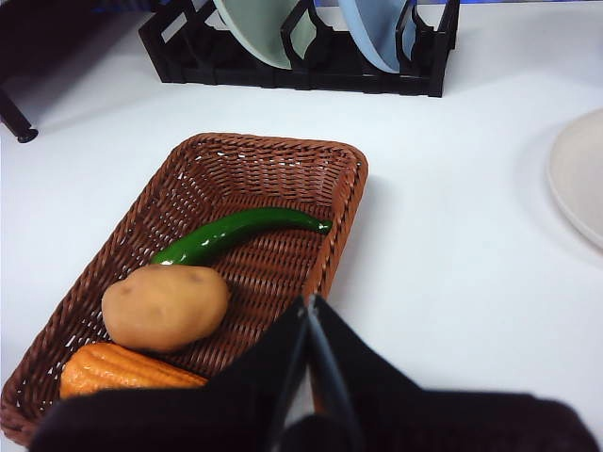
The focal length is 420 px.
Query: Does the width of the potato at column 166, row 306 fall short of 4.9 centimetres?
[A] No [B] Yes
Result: [A] No
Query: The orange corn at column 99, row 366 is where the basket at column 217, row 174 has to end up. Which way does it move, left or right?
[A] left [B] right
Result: [A] left
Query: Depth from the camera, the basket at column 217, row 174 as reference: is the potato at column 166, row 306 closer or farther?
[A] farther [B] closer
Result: [B] closer
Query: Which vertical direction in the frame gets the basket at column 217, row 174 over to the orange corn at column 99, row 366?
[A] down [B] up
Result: [A] down
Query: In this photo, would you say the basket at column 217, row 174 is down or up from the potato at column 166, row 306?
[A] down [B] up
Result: [B] up
